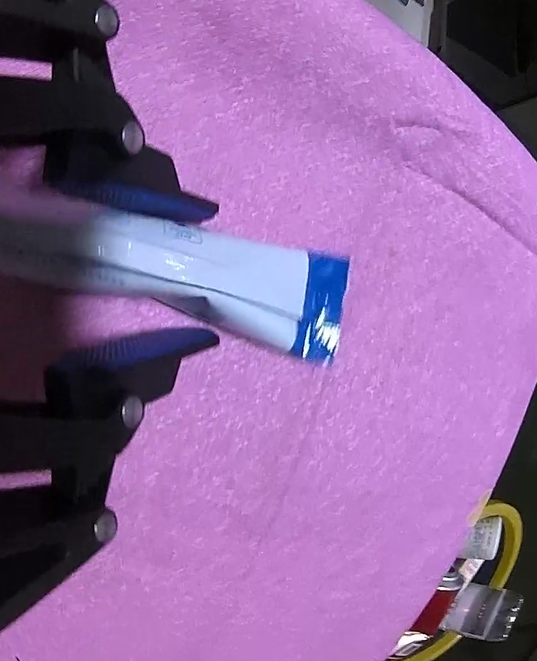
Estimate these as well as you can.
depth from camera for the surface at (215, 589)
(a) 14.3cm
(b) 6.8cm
a
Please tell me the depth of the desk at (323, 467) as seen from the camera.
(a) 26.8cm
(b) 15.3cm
b
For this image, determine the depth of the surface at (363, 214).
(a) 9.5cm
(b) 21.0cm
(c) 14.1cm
c
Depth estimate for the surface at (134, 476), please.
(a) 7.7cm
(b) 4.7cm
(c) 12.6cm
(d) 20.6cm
c
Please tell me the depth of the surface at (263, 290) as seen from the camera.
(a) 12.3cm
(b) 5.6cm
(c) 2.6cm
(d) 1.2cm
a
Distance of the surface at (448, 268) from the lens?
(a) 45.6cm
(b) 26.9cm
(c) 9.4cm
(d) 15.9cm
d
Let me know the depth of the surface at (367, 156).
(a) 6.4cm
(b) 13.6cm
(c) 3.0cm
b
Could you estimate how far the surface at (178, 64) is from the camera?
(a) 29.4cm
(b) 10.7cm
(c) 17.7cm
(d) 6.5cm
b
